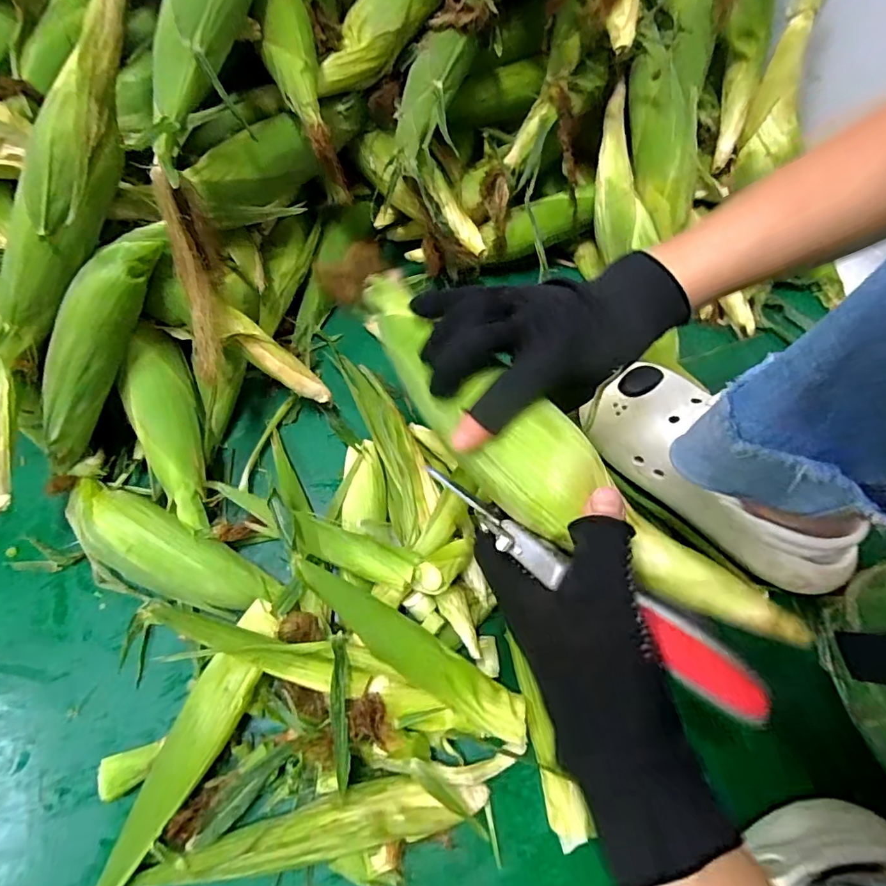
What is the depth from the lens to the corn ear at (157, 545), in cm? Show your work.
Opposite edges: (75, 484), (269, 598)
Real span across the line of sight ≈ 20.8 cm
Span in the image = √((269 - 75)² + (598 - 484)²) = 225 px
Focal length ≈ 490 px
Depth = focal length × real span / span in the image = 490 × 20.8 / 225 = 45.3 cm
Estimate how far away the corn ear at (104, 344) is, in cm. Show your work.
Opposite edges: (158, 222), (59, 473)
Real span across the line of sight ≈ 24.9 cm
Span in the image = √((158 - 59)² + (473 - 222)²) = 270 px
Depth = focal length × real span / span in the image = 490 × 24.9 / 270 = 45.2 cm
